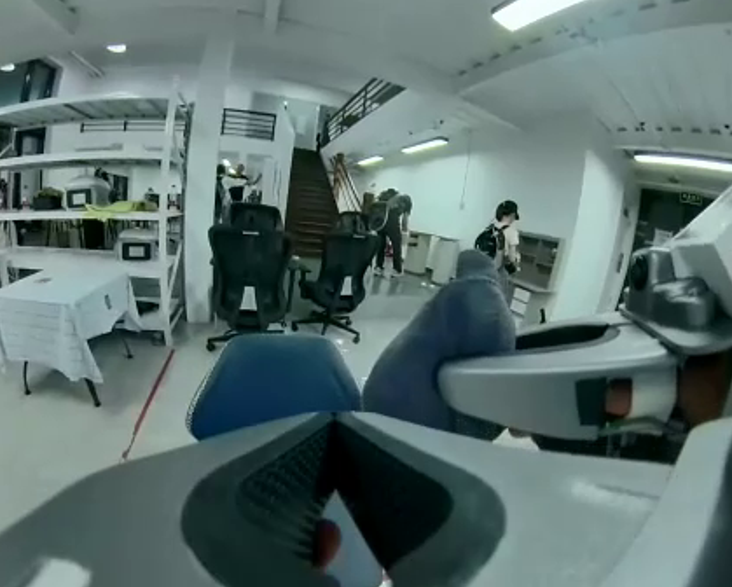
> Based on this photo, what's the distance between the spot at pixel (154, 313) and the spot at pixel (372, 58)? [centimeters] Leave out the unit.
302.0
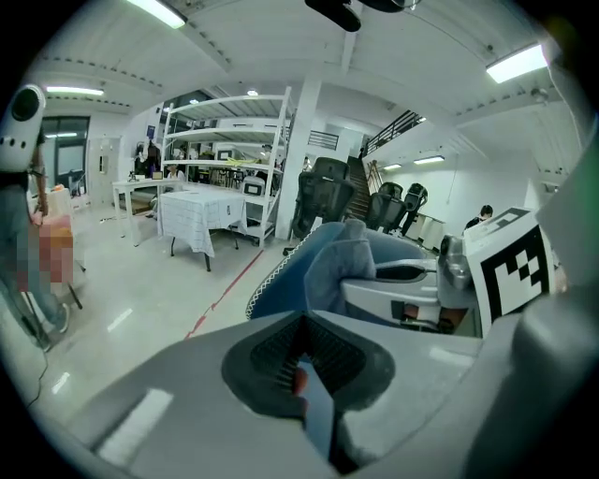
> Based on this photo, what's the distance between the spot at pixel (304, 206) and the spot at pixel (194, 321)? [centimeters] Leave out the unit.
126.2
